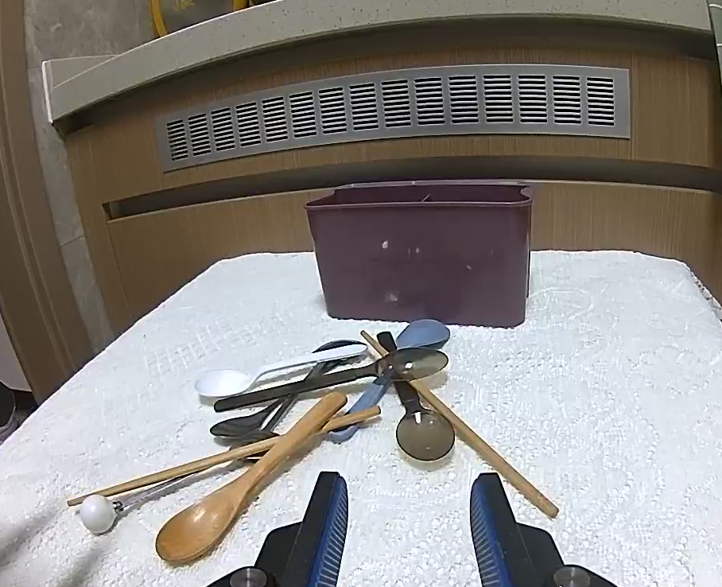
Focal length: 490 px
Q1. Compared with the smooth wooden spoon at (242,496), is the point at (445,402) farther from the camera?
A1. yes

Q2. Which is the far one, the matt maroon plastic bin at (422,254) or the rough white woven cloth at (609,425)?
A2. the matt maroon plastic bin

Q3. Checking: how far is the point at (485,172) from my camera right now in centimeters?
A3. around 52.9 cm

